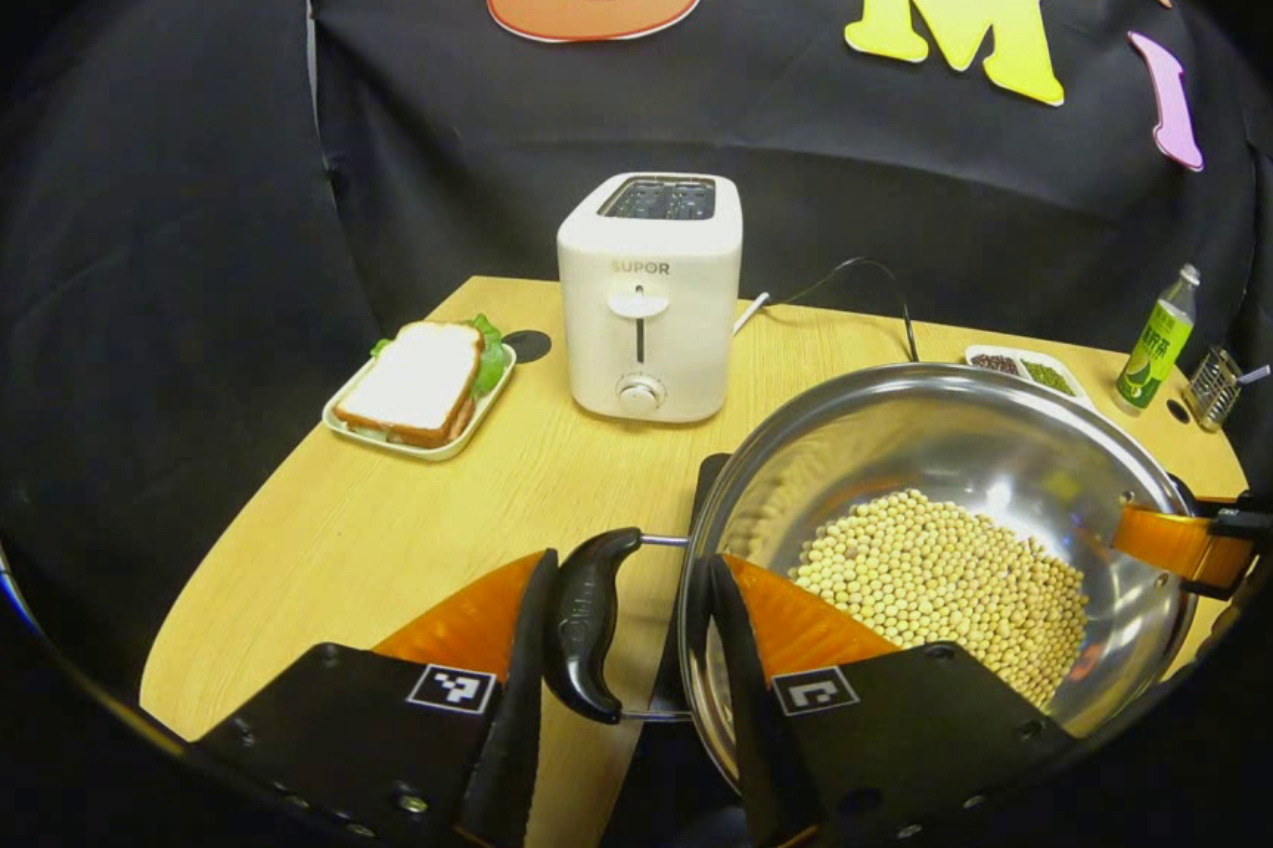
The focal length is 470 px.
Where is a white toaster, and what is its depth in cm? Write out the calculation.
Pixel: (655, 227)
Edges: (564, 297), (736, 297)
Size in the image = 736 − 564 = 172 px
Physical size ≈ 11.0 cm
Distance from the camera = focal length × physical size ÷ size in the image = 470 × 11.0 ÷ 172 = 30.1 cm
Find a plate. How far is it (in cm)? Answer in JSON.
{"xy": [446, 452], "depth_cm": 30.5}
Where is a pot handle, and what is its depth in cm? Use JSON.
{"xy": [583, 618], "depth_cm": 10.5}
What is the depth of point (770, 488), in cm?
17.6
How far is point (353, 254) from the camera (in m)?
0.563
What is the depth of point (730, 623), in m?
0.095
